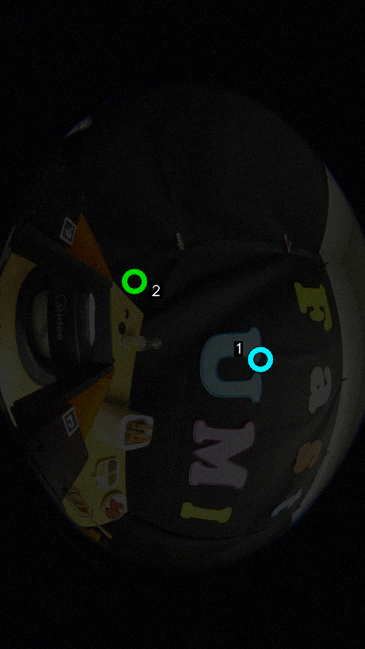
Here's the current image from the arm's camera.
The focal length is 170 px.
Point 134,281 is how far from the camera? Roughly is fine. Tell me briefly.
The camera depth at point 134,281 is 0.92 meters.

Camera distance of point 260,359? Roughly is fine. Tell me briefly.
Along the camera's viewing axis, point 260,359 is 0.63 meters out.

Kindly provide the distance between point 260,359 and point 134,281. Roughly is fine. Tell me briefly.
distance from point 260,359 to point 134,281 is roughly 0.88 meters

